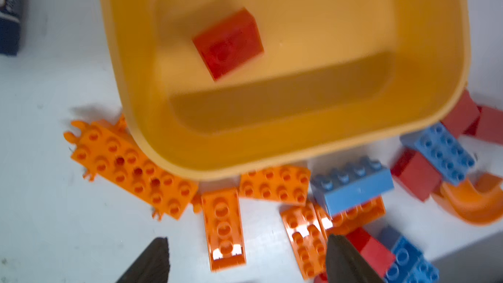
If a scanner read this picture from top to bottom, which of the red lego brick located at 229,43 or the orange brick located at 219,207 would get scanned last? Answer: the orange brick
If the image is revealed gradually from the bottom up, which of the orange brick located at 219,207 or the red lego brick located at 229,43 appears first? Answer: the orange brick
